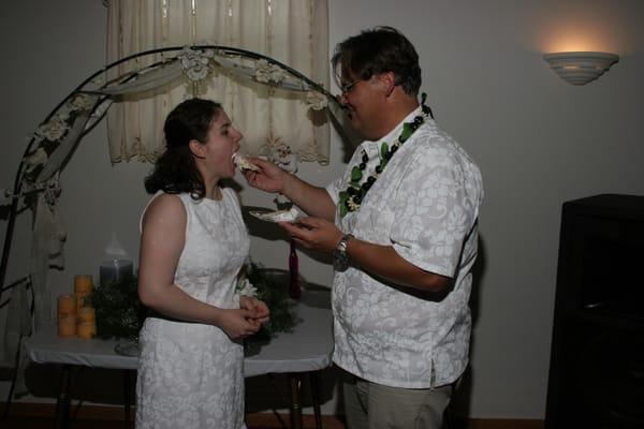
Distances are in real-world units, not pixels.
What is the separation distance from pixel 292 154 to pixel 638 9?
1757 millimetres

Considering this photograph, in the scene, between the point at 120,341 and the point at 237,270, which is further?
the point at 120,341

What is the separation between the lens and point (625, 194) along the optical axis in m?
3.33

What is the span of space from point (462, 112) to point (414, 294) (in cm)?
168

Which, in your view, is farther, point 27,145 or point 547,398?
point 27,145

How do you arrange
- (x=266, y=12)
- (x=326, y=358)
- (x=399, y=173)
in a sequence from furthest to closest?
(x=266, y=12)
(x=326, y=358)
(x=399, y=173)

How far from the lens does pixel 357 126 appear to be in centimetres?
207

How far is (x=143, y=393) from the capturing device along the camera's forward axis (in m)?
2.14

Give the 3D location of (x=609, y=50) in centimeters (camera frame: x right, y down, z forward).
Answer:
(135, -77, 328)

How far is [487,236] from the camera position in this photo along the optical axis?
343 cm

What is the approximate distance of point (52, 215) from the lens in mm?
3334

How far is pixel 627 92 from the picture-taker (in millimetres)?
3311

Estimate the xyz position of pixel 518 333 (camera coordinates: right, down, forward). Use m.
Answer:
(0.99, 0.59, 3.49)

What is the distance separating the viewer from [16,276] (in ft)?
11.7

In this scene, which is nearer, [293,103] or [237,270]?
[237,270]

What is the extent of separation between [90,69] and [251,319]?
186cm

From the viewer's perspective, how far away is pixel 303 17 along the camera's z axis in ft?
10.6

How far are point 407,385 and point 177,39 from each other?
2100 mm

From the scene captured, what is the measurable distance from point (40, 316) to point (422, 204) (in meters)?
2.32

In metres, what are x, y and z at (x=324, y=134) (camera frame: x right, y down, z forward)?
(0.01, -0.38, 3.30)

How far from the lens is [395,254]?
1.78m

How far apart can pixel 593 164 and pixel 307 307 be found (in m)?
1.54

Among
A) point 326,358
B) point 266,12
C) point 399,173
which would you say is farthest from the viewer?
point 266,12
